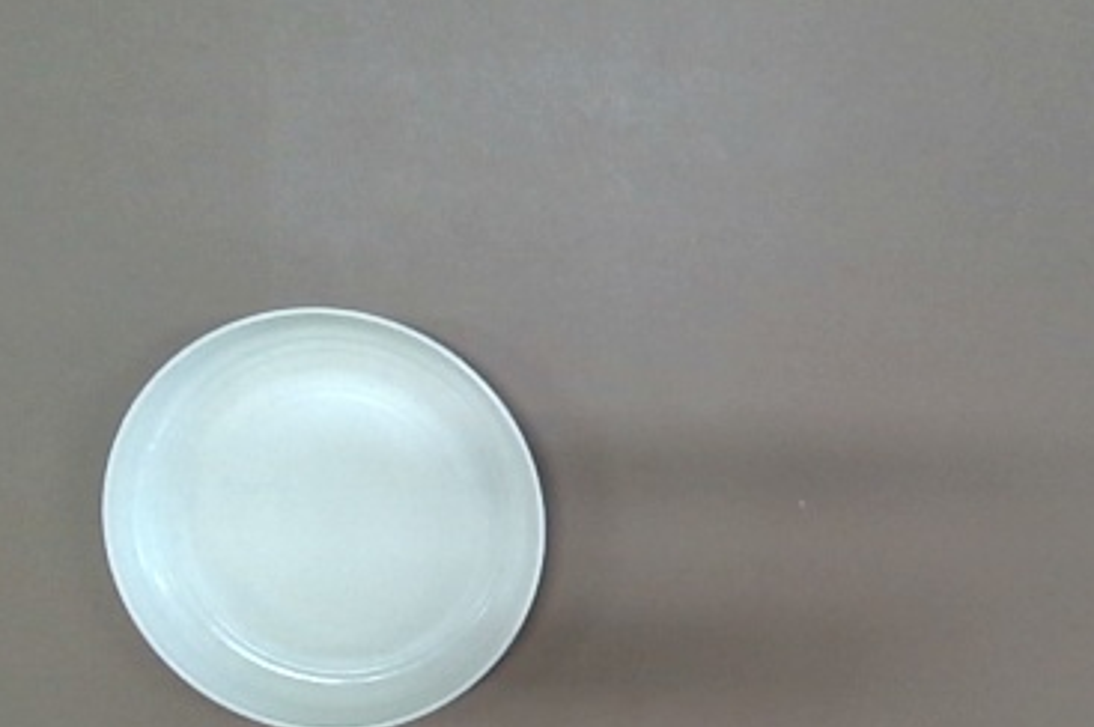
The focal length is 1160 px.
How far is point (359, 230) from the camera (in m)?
0.520
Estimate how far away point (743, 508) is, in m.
0.548
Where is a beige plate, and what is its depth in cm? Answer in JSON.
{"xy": [323, 516], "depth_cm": 54.1}
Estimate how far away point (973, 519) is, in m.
0.551
